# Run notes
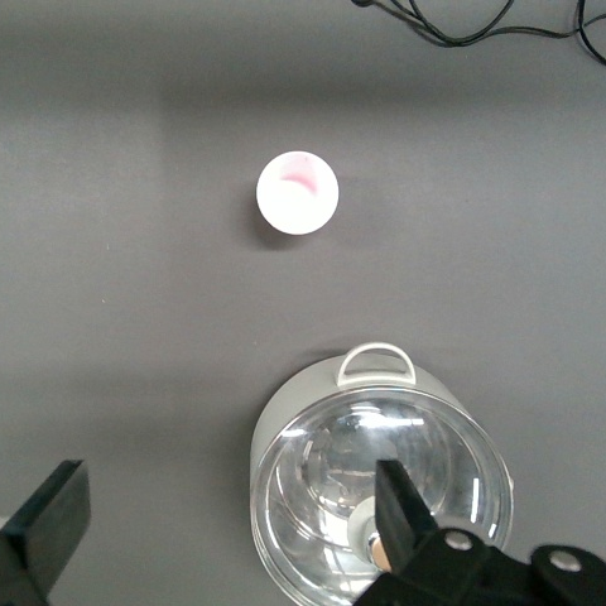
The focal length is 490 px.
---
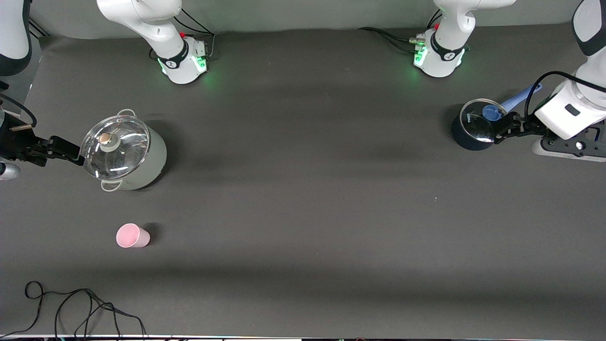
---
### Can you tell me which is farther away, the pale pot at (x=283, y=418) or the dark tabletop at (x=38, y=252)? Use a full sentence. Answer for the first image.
Between the pale pot at (x=283, y=418) and the dark tabletop at (x=38, y=252), the object deeper in the scene is the dark tabletop.

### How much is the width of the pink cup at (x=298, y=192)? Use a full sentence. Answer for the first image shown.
The width across the pink cup at (x=298, y=192) works out to 8.5 centimeters.

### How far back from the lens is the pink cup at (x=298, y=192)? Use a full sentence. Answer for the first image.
The distance from the camera to the pink cup at (x=298, y=192) comes out to 53.8 centimeters.

